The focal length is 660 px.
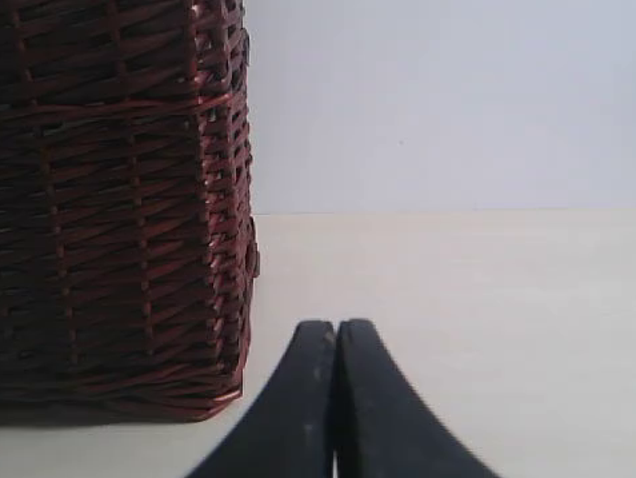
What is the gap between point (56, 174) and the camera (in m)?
0.326

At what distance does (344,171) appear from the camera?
2.158 feet

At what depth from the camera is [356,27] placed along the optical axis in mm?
588

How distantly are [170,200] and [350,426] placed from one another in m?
0.263

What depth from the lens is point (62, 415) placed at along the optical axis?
0.419 meters

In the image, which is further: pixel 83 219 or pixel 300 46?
pixel 300 46

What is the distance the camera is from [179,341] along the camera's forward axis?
39.0 cm

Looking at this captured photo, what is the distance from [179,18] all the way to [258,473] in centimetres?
27.6

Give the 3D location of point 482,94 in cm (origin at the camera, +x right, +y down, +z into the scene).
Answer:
(15.7, -13.8, 61.7)

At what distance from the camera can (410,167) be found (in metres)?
0.655

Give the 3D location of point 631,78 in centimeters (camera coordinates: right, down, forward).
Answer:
(29.5, -15.1, 60.7)

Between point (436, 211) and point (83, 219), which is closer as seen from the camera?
point (83, 219)

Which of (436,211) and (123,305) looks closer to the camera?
(123,305)

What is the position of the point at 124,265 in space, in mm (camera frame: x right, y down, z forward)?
(-102, 13, 351)

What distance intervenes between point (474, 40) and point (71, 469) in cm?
46.7

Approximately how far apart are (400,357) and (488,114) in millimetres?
279

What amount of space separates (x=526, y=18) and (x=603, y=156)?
0.165 meters

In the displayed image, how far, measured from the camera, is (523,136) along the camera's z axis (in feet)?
2.091

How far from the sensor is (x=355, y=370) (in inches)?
3.88

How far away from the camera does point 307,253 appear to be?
0.601m

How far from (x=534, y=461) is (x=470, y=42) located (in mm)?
372
